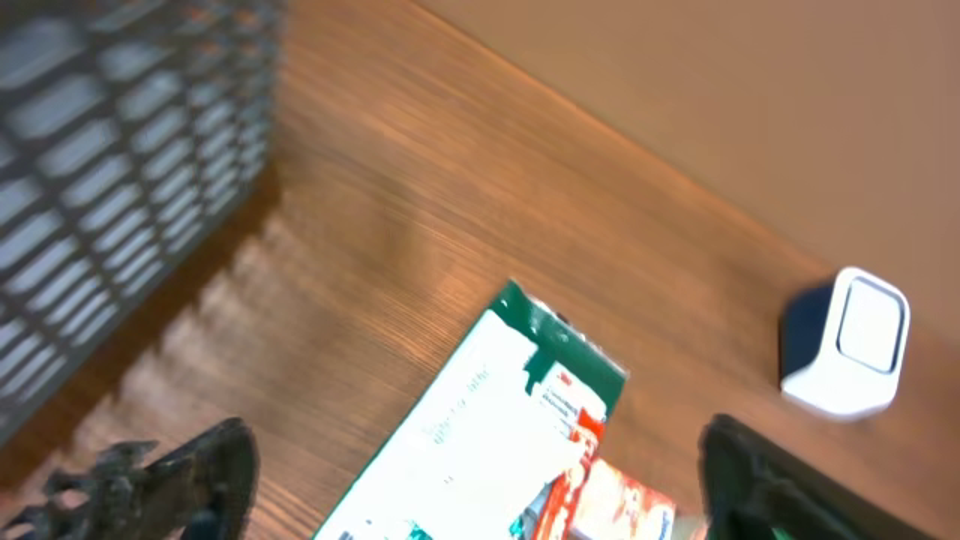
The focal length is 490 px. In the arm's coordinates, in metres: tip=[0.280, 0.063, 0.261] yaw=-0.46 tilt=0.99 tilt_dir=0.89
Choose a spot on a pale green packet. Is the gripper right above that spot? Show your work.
Pale green packet: pixel (521, 338)
Where the gripper would land: (352, 504)
Error right in the picture ≈ 0.123 m
Error up in the picture ≈ 0.130 m
Picture right, in the arm's axes = (cos(yaw), sin(yaw)) = (cos(-0.46), sin(-0.46)) = (0.896, -0.444)
Picture up, in the arm's axes = (-sin(yaw), cos(yaw)) = (0.444, 0.896)
Move = error right × picture right + error up × picture up = 0.123 × (0.896, -0.444) + 0.130 × (0.444, 0.896) = (0.168, 0.062) m
Goal = tip + move = (0.280, 0.063) + (0.168, 0.062) = (0.448, 0.125) m
Length of the move = √(0.168² + 0.062²) = 0.179 m
Lined up (within 0.02 m)? 0.179 ≥ 0.02, so no
